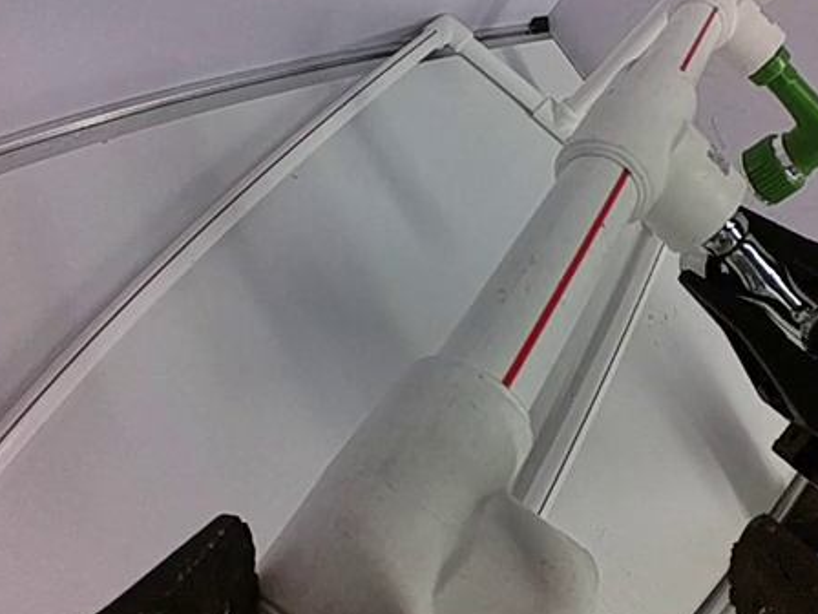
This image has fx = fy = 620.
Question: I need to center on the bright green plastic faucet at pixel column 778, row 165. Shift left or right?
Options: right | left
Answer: right

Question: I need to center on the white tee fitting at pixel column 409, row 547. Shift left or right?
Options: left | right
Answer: left

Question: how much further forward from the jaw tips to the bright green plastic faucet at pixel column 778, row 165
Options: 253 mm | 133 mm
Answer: 253 mm

